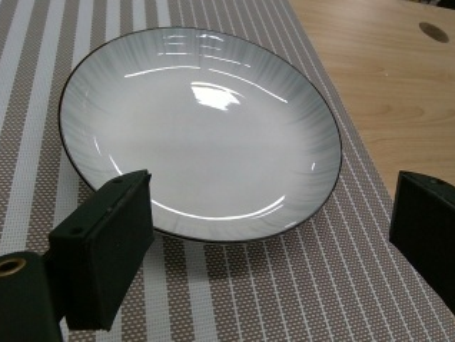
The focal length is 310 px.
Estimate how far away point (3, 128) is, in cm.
18.7
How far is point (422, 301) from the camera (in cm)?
19.7
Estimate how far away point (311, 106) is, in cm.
23.9
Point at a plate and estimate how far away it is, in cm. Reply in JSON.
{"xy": [188, 106], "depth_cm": 23.3}
